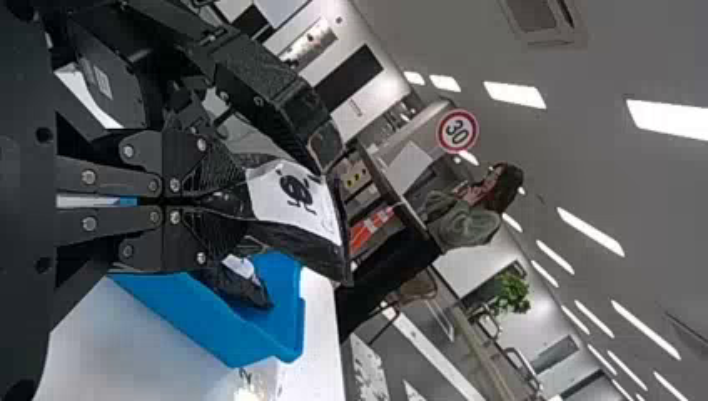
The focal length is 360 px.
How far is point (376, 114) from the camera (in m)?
7.119
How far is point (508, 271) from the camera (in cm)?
726.2
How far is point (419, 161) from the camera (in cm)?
180.2
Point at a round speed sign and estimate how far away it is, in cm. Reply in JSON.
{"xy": [458, 127], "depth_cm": 361.5}
